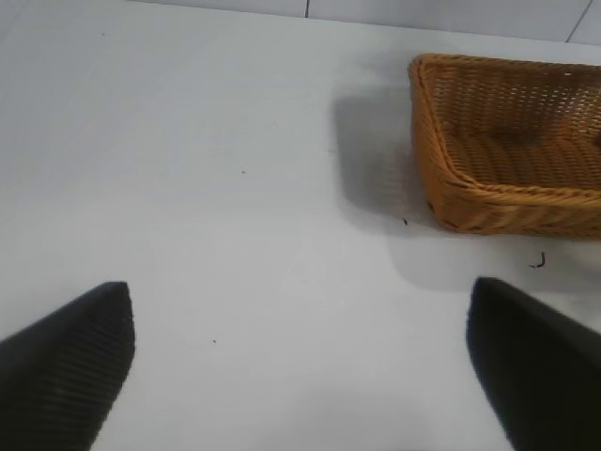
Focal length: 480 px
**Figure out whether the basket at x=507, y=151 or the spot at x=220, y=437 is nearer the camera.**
The spot at x=220, y=437

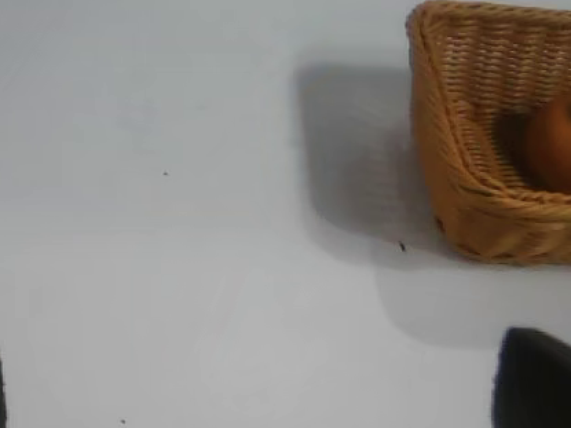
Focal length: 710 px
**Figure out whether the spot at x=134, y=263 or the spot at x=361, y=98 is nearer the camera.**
The spot at x=134, y=263

